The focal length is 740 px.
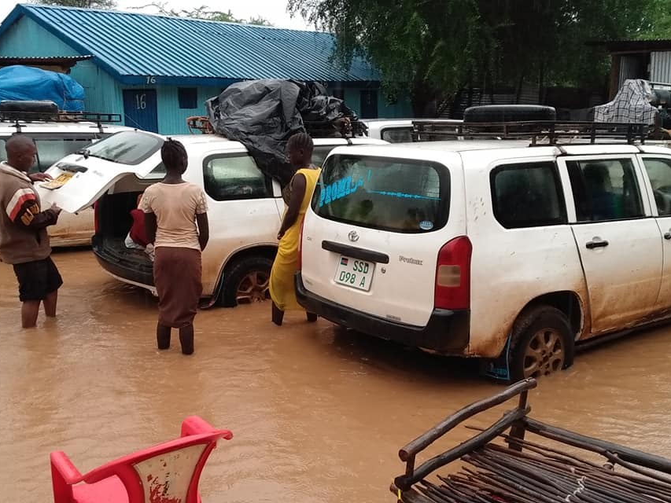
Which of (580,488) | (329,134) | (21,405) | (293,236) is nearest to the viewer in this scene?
(580,488)

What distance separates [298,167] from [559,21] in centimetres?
1397

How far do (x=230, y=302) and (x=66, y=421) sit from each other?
2.51 m

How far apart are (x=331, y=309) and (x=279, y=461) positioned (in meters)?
1.43

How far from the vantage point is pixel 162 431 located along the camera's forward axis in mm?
4415

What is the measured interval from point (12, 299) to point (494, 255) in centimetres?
492

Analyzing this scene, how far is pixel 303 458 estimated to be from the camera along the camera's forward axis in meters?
4.09

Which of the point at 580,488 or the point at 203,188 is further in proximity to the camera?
the point at 203,188

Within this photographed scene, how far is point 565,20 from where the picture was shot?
17.9 m

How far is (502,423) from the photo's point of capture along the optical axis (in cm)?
328

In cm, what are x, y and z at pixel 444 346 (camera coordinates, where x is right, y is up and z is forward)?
(67, -59, 460)

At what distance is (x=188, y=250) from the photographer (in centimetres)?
534

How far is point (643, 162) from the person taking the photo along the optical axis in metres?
5.75

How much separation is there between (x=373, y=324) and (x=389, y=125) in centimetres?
519

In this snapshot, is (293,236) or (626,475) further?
(293,236)

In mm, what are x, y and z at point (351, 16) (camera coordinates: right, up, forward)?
(368, 5604, 17581)

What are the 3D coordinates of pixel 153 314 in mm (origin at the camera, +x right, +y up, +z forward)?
(-1699, -589, 6794)

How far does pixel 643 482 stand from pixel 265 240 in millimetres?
4287

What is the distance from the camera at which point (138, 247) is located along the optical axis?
6986 millimetres

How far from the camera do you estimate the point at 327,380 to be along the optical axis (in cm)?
523

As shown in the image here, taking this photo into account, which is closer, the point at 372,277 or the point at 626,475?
the point at 626,475

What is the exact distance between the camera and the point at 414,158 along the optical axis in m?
4.83

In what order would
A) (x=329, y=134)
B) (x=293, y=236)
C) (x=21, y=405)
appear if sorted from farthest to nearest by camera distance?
(x=329, y=134) > (x=293, y=236) > (x=21, y=405)
